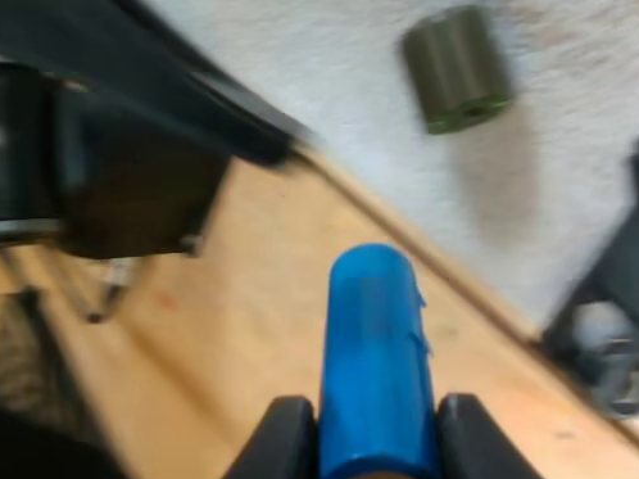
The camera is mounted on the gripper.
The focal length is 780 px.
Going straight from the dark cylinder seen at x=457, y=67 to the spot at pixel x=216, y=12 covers 204 millimeters.
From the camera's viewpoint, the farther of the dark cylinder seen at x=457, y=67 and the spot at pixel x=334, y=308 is the dark cylinder seen at x=457, y=67.
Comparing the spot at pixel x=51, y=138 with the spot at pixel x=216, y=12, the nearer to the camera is the spot at pixel x=51, y=138.
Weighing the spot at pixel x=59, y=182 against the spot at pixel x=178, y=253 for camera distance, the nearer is the spot at pixel x=59, y=182.
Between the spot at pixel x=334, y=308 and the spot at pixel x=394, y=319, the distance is 12 millimeters.
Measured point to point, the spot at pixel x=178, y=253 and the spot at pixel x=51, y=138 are 118 millimeters apart.
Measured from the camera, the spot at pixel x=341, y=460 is 90 millimeters away.
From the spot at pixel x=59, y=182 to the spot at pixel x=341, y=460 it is 344 millimeters.
